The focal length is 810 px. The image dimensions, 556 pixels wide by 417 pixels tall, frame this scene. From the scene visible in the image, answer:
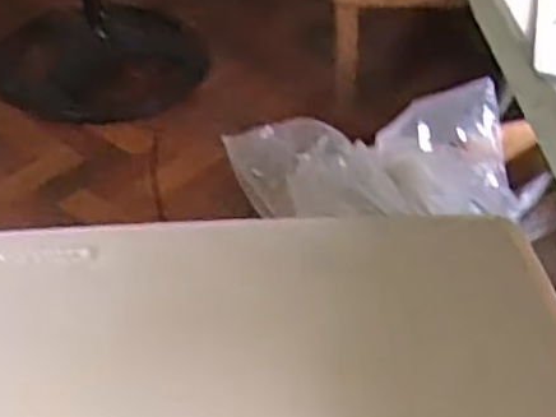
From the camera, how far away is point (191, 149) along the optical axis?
1.81 meters

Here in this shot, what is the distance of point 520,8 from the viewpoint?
0.77 m

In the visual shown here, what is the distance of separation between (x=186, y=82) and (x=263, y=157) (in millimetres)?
926

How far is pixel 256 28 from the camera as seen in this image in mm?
2053

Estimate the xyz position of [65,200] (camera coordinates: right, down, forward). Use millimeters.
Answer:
(-427, -6, 1782)

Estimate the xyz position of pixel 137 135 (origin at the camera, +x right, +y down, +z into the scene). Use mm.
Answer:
(-288, -146, 1831)

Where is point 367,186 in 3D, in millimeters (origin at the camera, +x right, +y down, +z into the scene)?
(121, -26, 1062)

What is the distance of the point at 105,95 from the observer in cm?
208.6

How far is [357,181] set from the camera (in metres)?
1.07

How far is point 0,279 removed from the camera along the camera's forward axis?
60.7 cm

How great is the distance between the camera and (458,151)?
48.17 inches

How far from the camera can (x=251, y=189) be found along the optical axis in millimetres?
1174

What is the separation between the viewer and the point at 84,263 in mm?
618
